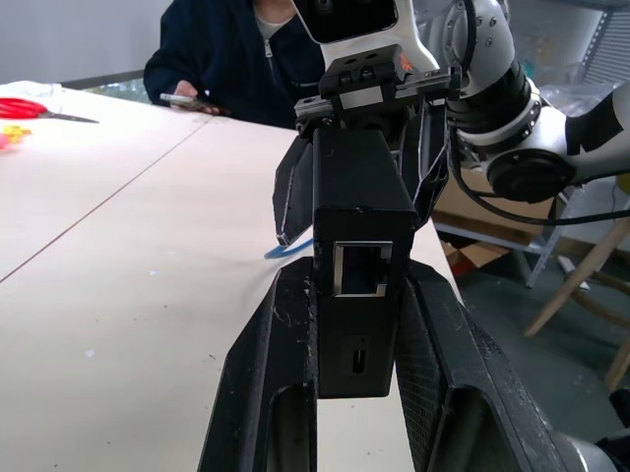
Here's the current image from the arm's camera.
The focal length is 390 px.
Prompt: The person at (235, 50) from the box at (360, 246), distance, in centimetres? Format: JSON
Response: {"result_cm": 93.0}

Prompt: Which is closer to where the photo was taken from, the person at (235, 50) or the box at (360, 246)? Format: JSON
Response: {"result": "box"}

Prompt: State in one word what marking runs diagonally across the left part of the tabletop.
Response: line

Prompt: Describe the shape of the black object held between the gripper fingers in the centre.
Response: rectangular box

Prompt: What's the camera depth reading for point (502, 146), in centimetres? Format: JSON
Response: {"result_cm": 30.4}

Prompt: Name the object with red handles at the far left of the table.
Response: scissors

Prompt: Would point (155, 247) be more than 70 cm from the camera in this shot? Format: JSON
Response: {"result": false}

